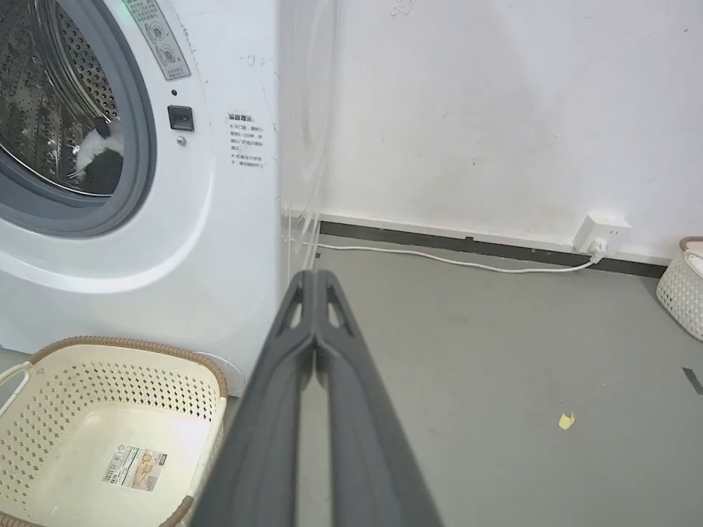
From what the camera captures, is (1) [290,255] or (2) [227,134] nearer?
(2) [227,134]

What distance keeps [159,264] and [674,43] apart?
3.313 feet

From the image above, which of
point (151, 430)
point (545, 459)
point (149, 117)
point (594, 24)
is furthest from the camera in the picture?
point (594, 24)

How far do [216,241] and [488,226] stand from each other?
751 millimetres

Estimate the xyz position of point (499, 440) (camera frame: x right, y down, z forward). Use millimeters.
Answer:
(259, 312, 643)

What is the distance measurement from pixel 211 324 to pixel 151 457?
255mm

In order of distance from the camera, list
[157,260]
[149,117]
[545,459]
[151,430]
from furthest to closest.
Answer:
1. [545,459]
2. [151,430]
3. [157,260]
4. [149,117]

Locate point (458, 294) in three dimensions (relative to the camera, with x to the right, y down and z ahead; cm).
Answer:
(25.7, 7.5, 91.5)

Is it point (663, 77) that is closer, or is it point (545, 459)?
point (545, 459)

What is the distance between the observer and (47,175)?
49.4 cm

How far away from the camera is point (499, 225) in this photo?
957mm

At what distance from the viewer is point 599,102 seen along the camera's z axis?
0.810m

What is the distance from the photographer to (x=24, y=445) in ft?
1.417

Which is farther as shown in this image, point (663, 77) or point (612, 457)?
point (663, 77)

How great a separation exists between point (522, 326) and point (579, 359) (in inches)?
5.03

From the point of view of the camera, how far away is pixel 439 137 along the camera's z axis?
84.4cm

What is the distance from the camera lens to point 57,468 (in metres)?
0.471

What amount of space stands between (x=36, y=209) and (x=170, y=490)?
1.454 feet

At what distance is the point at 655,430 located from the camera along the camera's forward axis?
27.82 inches

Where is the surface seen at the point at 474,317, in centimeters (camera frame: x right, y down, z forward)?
(28.1, 12.4, 86.6)

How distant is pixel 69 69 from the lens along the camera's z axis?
0.499 m

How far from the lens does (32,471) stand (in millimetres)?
439

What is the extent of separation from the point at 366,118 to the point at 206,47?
1.880 feet
